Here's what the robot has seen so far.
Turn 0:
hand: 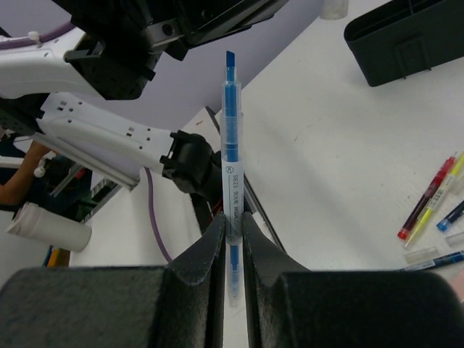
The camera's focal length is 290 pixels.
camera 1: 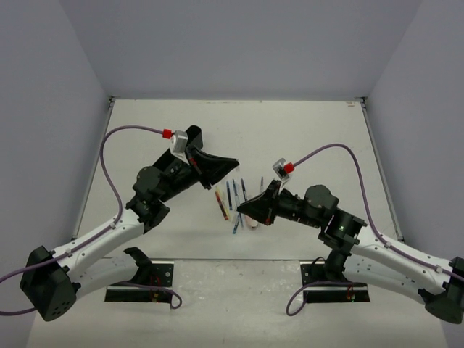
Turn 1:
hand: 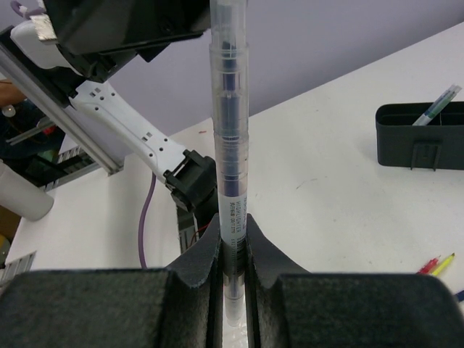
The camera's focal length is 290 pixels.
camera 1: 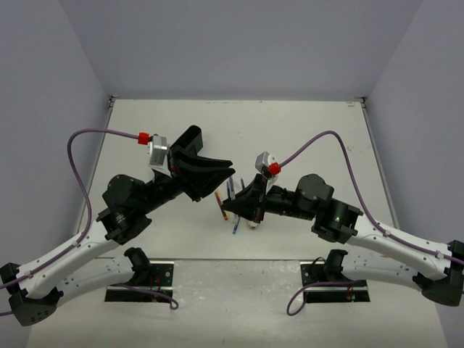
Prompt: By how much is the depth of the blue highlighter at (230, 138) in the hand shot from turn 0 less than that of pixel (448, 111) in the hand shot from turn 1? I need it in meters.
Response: 0.301

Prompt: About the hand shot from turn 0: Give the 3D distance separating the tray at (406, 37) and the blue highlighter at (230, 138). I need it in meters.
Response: 0.386

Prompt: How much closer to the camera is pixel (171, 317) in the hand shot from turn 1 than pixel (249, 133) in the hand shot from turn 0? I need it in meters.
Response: 0.577

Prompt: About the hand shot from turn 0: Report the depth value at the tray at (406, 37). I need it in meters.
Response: 0.380

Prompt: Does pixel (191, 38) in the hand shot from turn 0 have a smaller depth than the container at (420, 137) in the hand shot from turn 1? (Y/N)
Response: Y

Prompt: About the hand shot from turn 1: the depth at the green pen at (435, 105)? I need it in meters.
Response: 0.414

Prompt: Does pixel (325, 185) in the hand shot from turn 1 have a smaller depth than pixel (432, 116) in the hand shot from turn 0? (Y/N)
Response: N

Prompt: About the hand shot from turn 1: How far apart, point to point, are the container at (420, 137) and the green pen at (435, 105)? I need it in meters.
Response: 0.050

